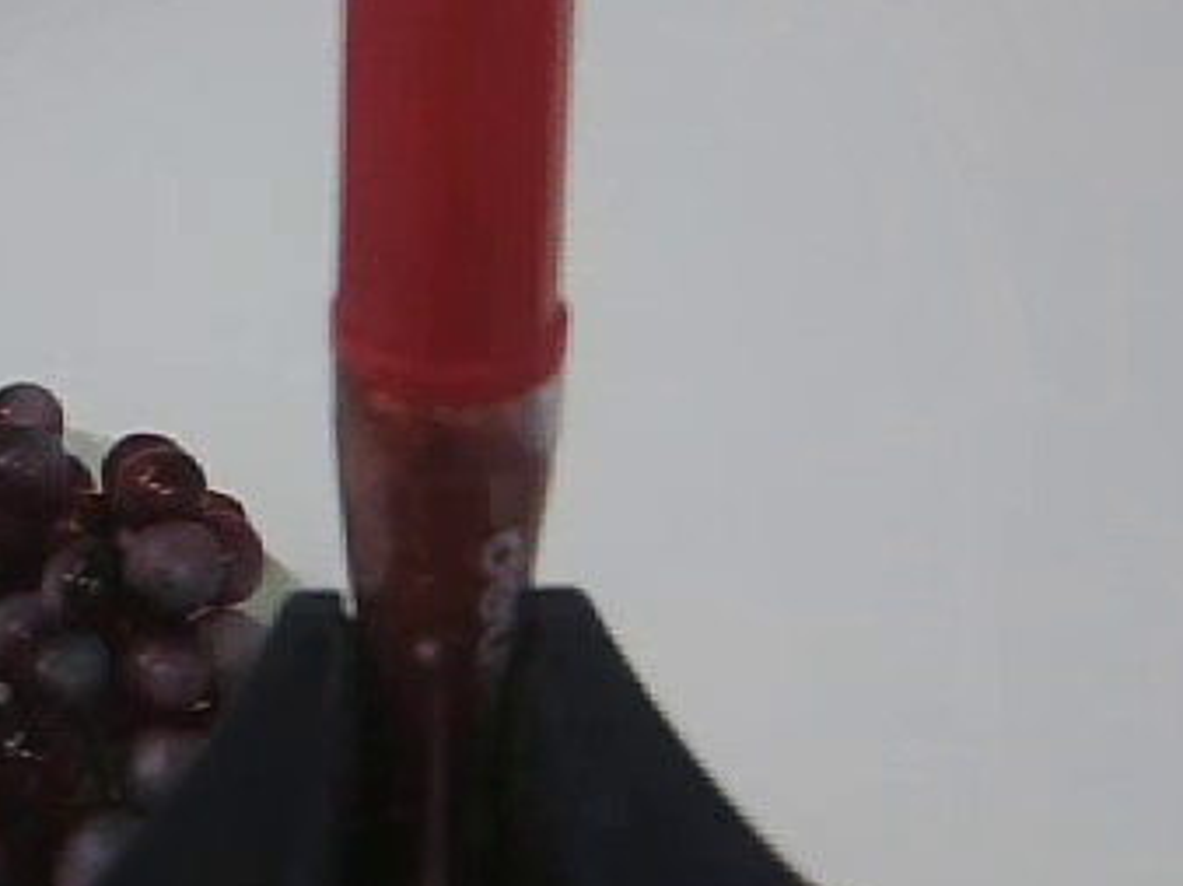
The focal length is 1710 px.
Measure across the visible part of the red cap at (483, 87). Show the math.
Physical span ≈ 1.2 cm
Endpoints: (349, 83), (566, 91)
Span in pixels = √((566 − 349)² + (91 − 83)²) = 217 px
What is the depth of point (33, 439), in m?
0.367
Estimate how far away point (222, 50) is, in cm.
70.8
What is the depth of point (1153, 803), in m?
0.404
